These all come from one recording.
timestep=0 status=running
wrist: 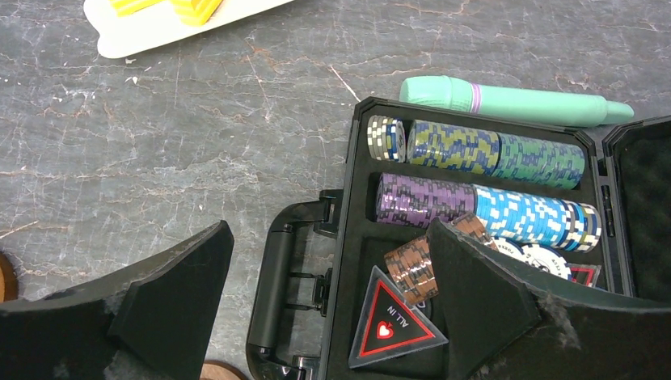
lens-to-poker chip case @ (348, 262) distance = 9.9 inches
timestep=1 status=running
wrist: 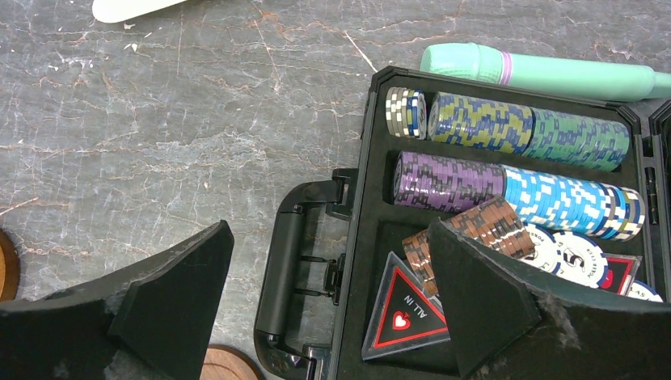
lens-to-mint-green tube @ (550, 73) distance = 11.7 inches
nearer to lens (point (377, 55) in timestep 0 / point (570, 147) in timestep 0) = Point (570, 147) in timestep 0
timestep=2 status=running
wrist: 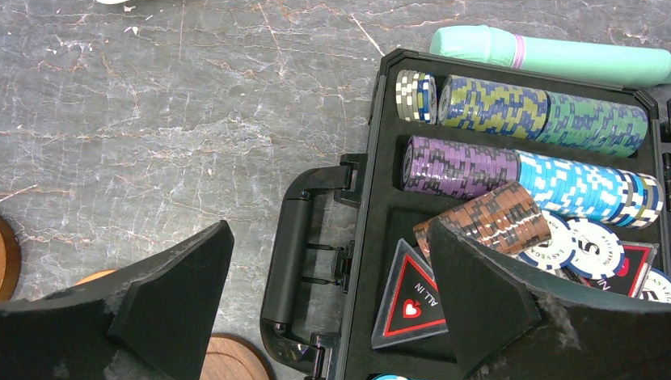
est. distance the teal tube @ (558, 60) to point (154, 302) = 13.2 inches
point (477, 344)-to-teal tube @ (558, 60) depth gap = 7.4 inches
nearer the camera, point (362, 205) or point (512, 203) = Point (512, 203)
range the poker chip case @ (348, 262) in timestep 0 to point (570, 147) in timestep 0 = 7.9 inches
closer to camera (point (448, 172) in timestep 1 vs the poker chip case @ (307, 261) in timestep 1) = Point (448, 172) in timestep 1
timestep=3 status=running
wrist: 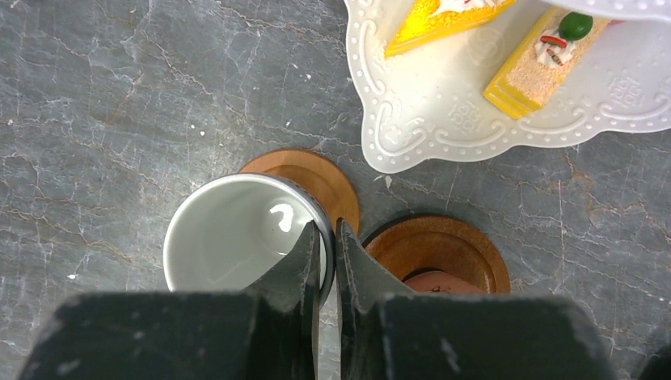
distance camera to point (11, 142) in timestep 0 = 12.7 inches
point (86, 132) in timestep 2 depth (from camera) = 11.6 inches
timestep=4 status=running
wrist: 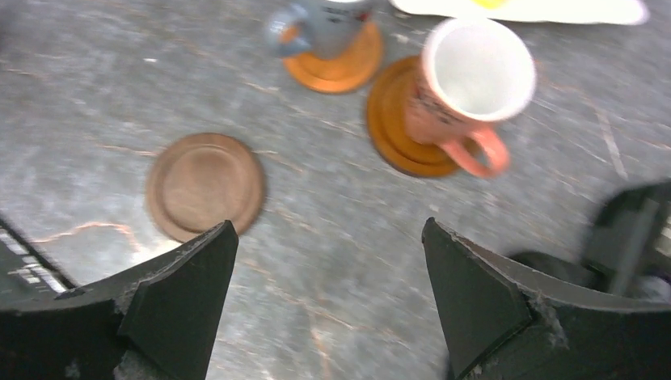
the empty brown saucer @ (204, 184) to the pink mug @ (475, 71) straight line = 8.4 inches
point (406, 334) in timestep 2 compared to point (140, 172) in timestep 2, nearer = Point (406, 334) in timestep 2
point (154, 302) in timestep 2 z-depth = 3.3 inches
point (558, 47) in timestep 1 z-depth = 13.5 inches
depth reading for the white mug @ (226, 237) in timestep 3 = 6.5 inches
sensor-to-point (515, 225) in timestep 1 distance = 7.8 inches
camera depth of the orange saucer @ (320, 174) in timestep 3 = 8.8 inches
